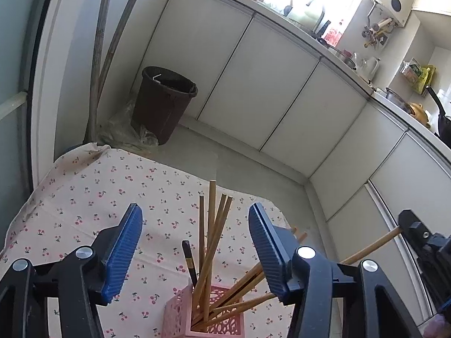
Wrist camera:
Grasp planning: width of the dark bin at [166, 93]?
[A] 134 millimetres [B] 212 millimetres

[B]

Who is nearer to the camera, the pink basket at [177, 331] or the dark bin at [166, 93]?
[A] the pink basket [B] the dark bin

[A]

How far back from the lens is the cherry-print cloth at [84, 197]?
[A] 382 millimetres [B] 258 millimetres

[A]

